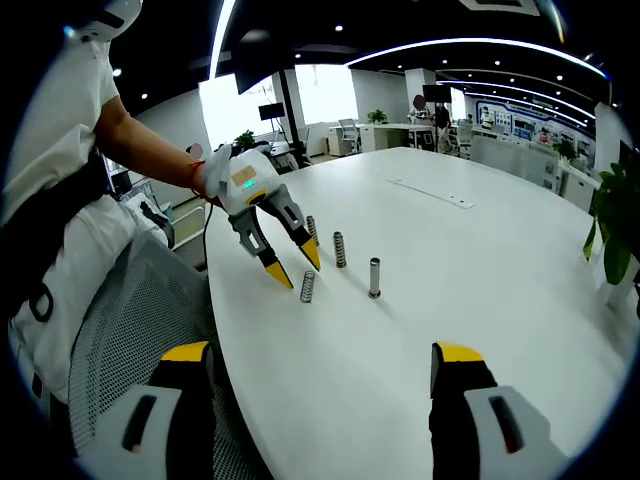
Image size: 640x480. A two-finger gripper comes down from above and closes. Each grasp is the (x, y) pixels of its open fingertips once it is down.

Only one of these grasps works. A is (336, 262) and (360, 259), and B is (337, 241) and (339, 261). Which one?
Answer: B

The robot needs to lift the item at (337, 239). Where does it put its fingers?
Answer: [[325, 252], [354, 250]]

